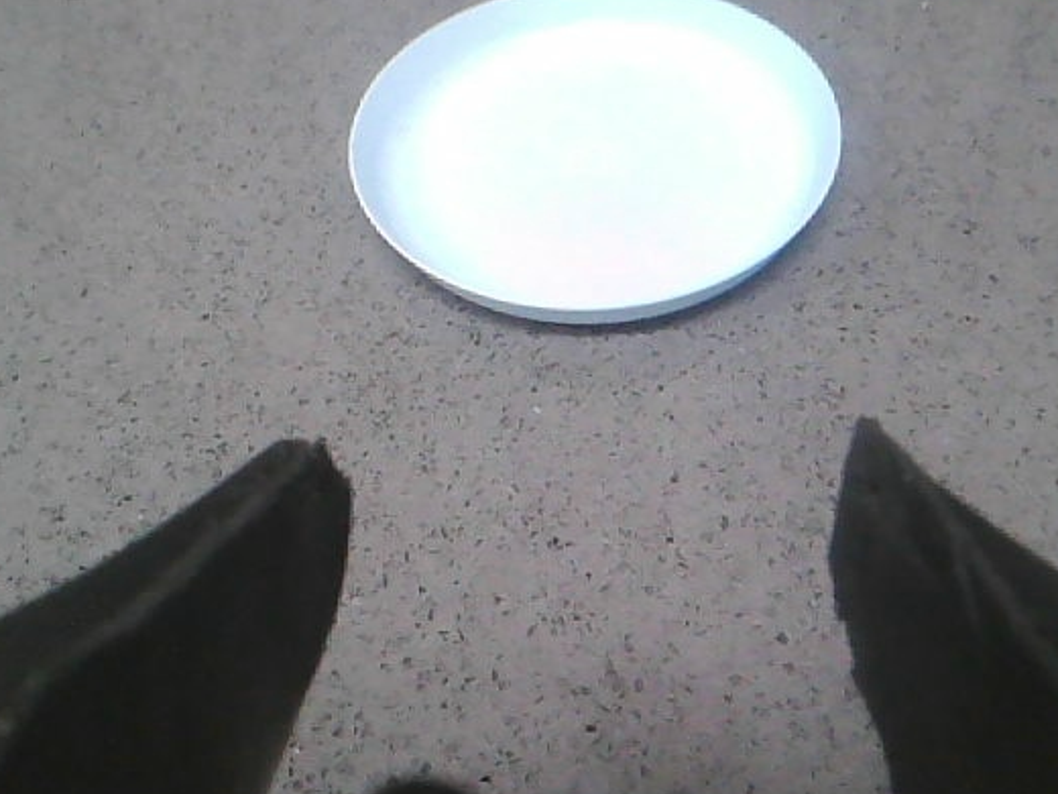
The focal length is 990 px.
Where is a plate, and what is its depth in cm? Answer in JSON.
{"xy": [584, 153], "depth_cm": 39.9}
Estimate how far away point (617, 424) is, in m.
0.316
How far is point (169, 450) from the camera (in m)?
0.319
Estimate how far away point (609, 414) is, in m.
0.318
